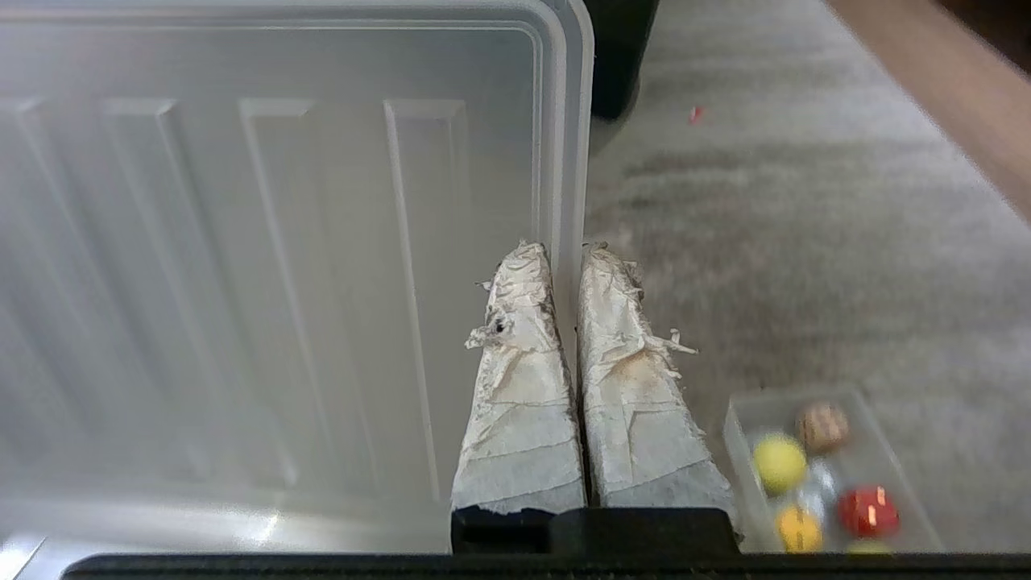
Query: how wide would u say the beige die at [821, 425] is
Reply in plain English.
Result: The span of the beige die at [821, 425] from edge to edge is 63 mm.
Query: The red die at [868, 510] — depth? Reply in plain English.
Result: Relative to the camera, the red die at [868, 510] sits at a depth of 621 mm.
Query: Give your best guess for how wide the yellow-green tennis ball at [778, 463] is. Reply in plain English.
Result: The true width of the yellow-green tennis ball at [778, 463] is 69 mm.
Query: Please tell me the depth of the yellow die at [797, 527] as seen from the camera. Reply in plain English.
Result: The camera's distance to the yellow die at [797, 527] comes out to 608 mm.
